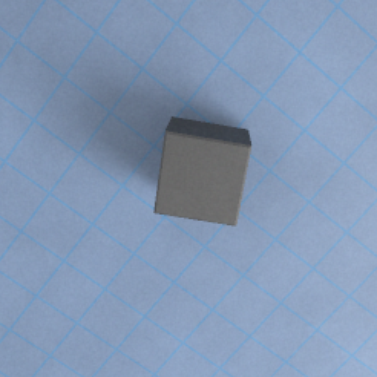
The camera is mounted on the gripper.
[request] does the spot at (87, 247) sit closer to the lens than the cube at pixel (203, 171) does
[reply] no
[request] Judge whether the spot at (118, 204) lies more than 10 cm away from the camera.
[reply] yes
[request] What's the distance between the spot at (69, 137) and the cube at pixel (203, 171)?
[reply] around 5.7 cm
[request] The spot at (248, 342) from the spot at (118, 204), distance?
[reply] around 7.9 cm
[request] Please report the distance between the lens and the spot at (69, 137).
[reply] around 22.2 cm
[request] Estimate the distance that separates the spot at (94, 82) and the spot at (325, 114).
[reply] around 8.4 cm
